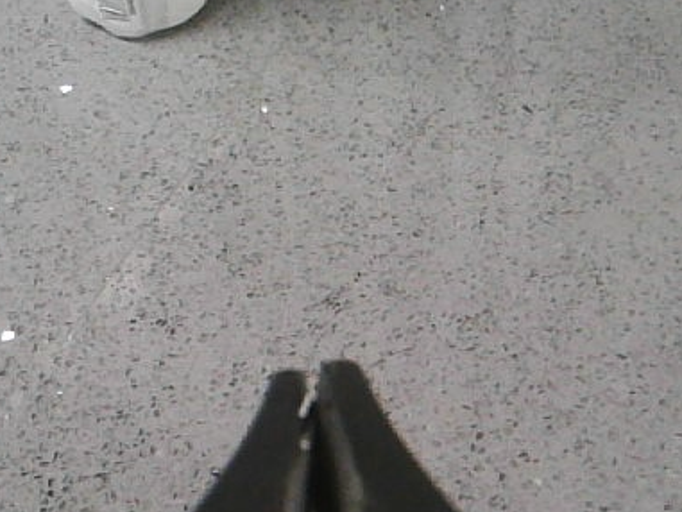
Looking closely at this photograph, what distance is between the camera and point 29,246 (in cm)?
34.9

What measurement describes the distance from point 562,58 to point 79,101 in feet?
0.742

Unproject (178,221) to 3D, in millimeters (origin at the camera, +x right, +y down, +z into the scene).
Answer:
(-66, -14, 356)

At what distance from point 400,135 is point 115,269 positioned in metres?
0.135

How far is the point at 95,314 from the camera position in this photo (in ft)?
1.082

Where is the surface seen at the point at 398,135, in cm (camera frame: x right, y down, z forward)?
(2.5, -5.3, 38.5)

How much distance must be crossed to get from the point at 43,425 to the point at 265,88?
0.180 m

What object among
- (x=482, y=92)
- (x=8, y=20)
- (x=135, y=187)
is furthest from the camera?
(x=8, y=20)

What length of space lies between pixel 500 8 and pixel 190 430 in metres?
0.262

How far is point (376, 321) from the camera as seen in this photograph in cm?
32.7

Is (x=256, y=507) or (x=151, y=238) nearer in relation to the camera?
(x=256, y=507)

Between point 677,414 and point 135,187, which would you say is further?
point 135,187

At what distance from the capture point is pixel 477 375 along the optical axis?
0.314m

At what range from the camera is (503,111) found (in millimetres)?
393

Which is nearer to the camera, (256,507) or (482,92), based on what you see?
(256,507)

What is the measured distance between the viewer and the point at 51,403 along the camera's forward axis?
1.012ft

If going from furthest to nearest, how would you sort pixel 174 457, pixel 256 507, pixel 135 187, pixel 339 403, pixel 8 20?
pixel 8 20 → pixel 135 187 → pixel 174 457 → pixel 339 403 → pixel 256 507

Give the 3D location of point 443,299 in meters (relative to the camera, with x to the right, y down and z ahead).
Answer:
(0.038, 0.016, 0.333)

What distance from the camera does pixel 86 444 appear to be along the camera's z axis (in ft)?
0.982

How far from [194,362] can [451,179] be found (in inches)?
5.18

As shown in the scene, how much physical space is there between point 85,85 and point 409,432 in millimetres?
224

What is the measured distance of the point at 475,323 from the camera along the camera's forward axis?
327 mm

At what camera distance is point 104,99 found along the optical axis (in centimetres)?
39.9
